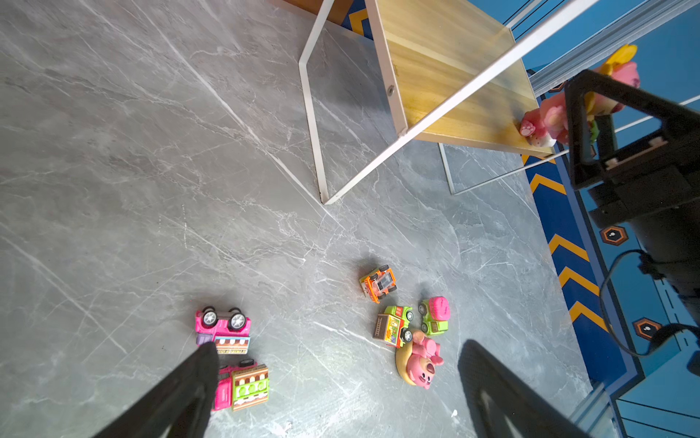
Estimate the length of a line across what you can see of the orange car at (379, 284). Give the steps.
Actual size ≈ 4.5 cm
Edges: (365, 293), (394, 276)
Apparent size = √((394 - 365)² + (293 - 276)²) = 34 px
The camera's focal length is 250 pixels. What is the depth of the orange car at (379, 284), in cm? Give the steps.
Depth = focal length · actual size / apparent size = 250 · 4.5 / 34 = 33.1 cm
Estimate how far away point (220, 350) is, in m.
0.209
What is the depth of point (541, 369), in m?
0.481
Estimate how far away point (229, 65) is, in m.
0.306
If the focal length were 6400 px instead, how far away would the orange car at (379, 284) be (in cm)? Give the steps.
Depth = focal length · actual size / apparent size = 6400 · 4.5 / 34 = 847.1 cm
